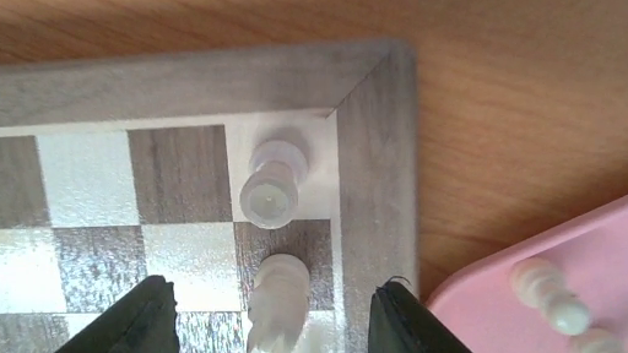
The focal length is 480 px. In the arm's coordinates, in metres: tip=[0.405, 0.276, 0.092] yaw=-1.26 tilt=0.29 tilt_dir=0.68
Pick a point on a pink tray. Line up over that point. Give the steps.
Pink tray: pixel (607, 250)
Spot straight below the gripper: (296, 217)
Offset right in the image ≈ 0.104 m
Offset up in the image ≈ -0.016 m
Image right, in the arm's axes = (cos(yaw), sin(yaw)) = (cos(-1.26), sin(-1.26)) = (0.306, -0.952)
Image up, in the arm's axes = (-sin(yaw), cos(yaw)) = (0.952, 0.306)
Move = offset right · image right + offset up · image up = 0.104 · (0.306, -0.952) + (-0.016) · (0.952, 0.306) = (0.017, -0.104) m
Target = tip + move = (0.405, 0.276) + (0.017, -0.104) = (0.422, 0.172) m
Length of the move = √(0.017² + (-0.104)²) = 0.105 m
Already lined up (within 0.02 m)? 0.105 ≥ 0.02, so no
